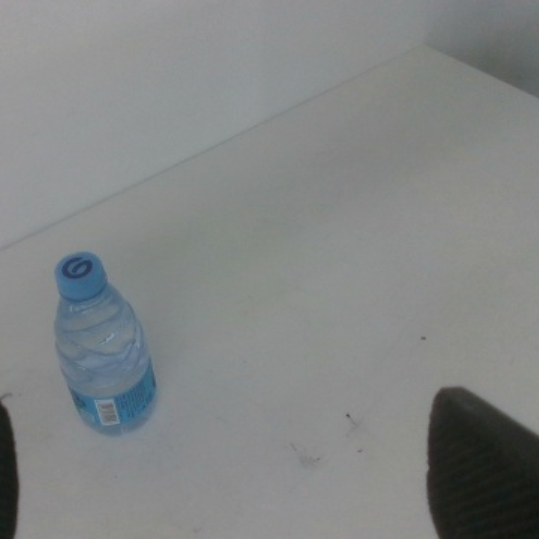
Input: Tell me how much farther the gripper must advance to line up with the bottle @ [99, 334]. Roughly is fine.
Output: Around 32 centimetres
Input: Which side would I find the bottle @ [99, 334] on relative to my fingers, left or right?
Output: Left
